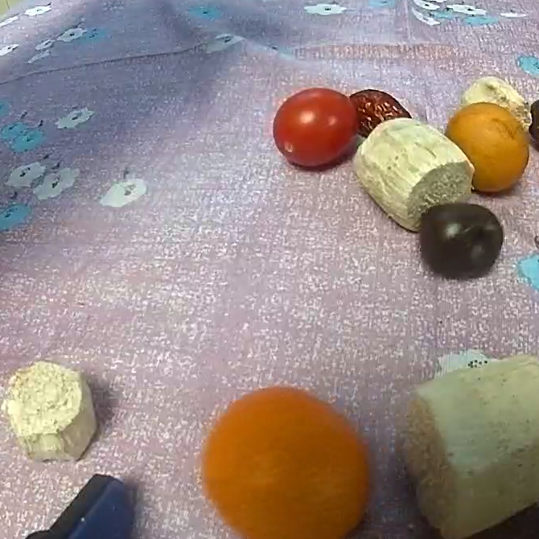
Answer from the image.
the purple flowered cloth distance from lens (millimeters): 173
the red tomato/the orange located at (283, 462) closer to camera: orange
width of the orange located at (283, 462) (millimeters): 36
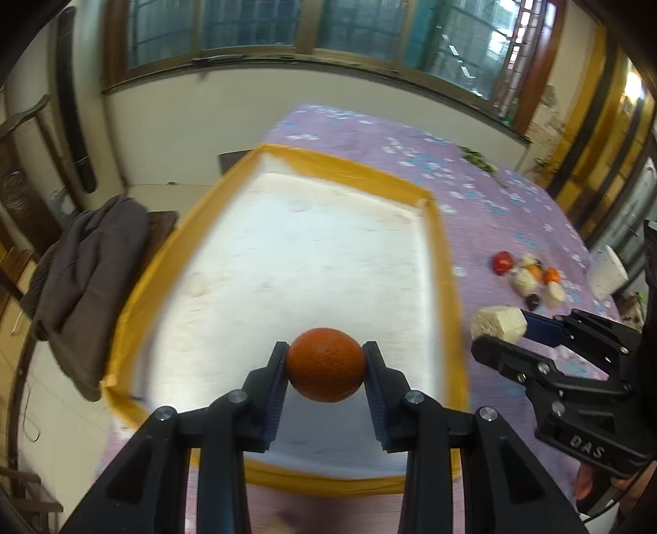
the orange located at (325, 364) distance from lens (millimeters): 101
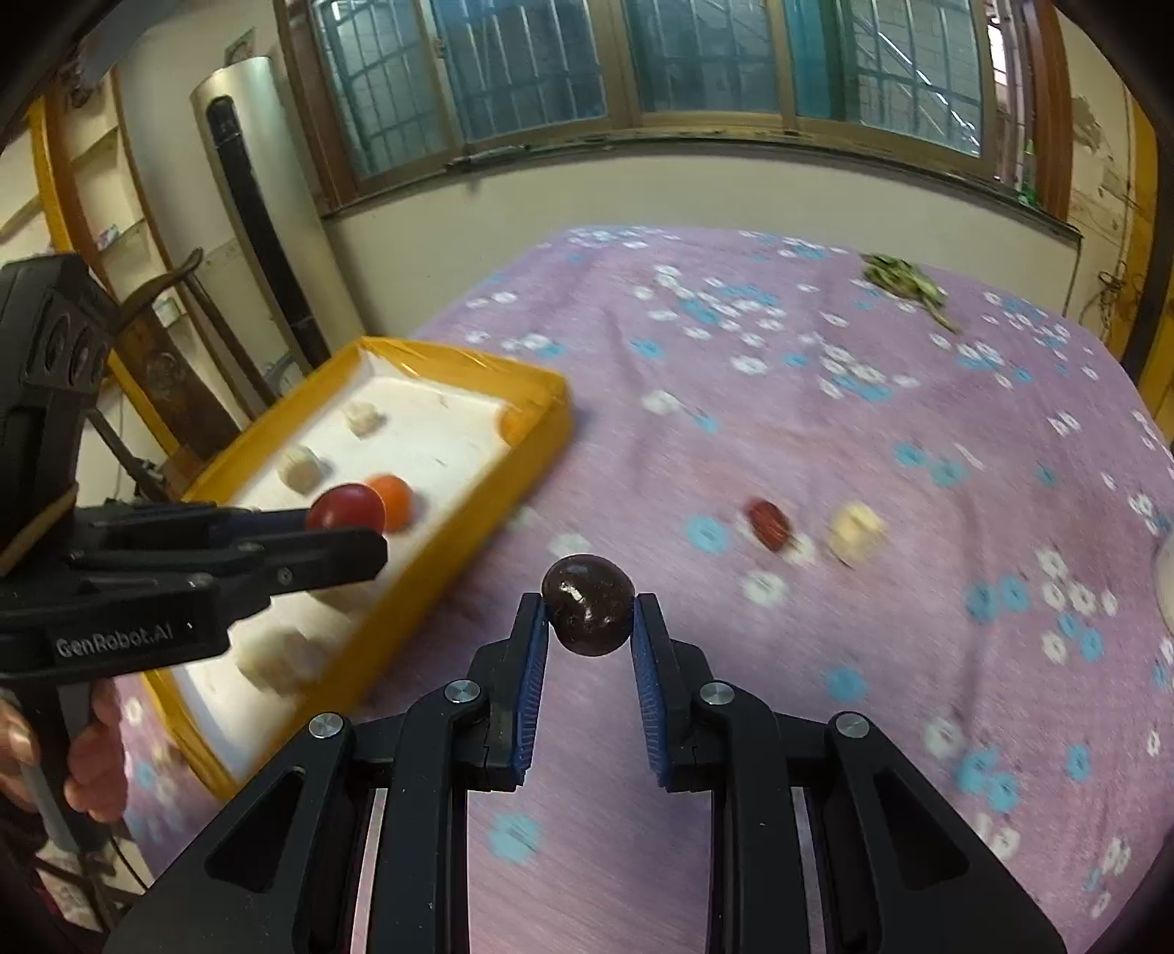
the dark brown round fruit located at (588, 594) distance from lens (millimeters): 112
